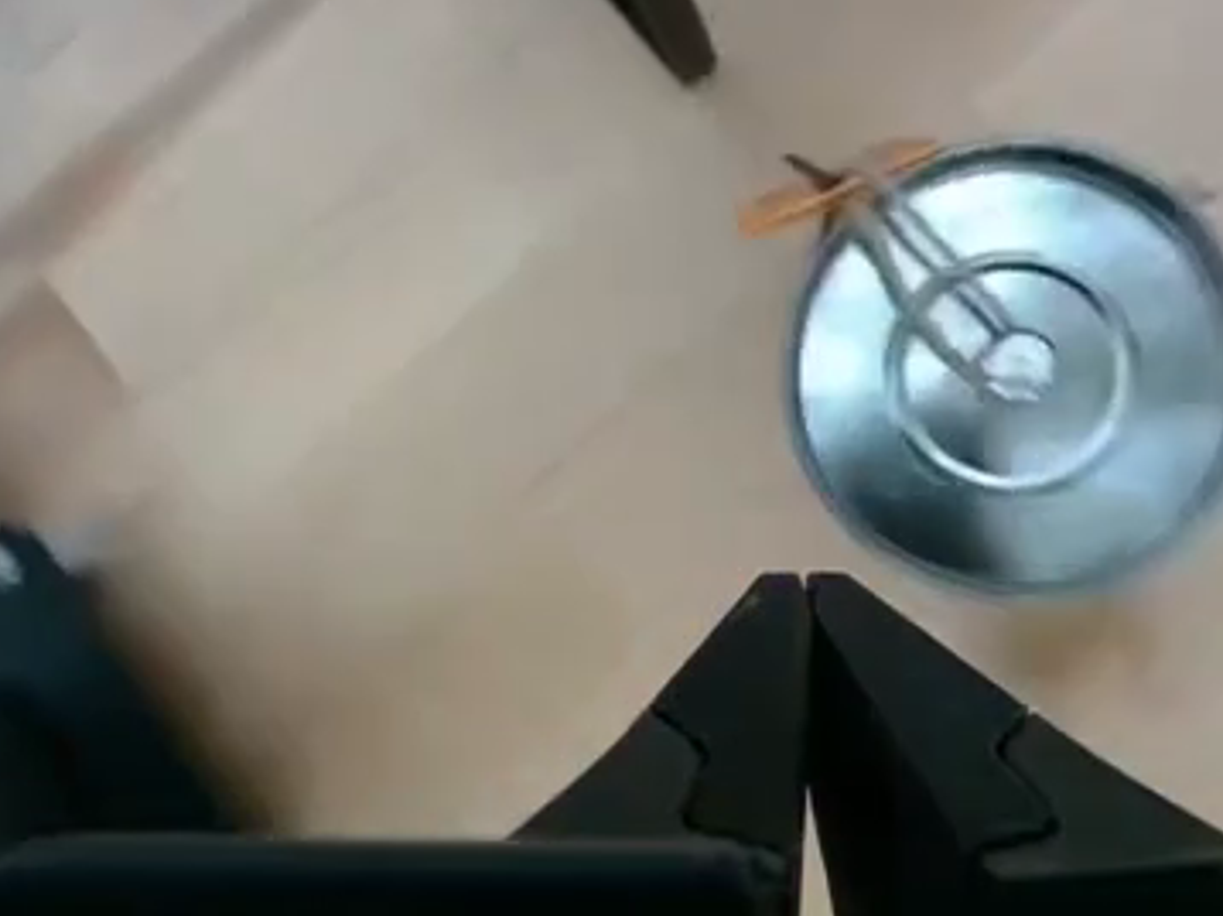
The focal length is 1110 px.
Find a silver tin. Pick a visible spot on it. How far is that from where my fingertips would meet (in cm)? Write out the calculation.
Where the fingertips would meet: pixel (796, 621), depth: about 11.0 cm
Silver tin: pixel (1029, 483), depth: about 18.6 cm
Forward = object depth - fingertip depth = 18.6 - 11.0 = 7.6 cm
Right of the fingertips: about 4.7 cm
Down from the fingertips: about -1.0 cm
Total distance = sqrt(forward^2 + right^2 + down^2) = sqrt(7.6^2 + 4.7^2 + (-1.0)^2) = 9.0 cm
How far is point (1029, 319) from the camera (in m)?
0.188
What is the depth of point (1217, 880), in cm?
3.6
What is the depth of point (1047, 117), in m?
0.272
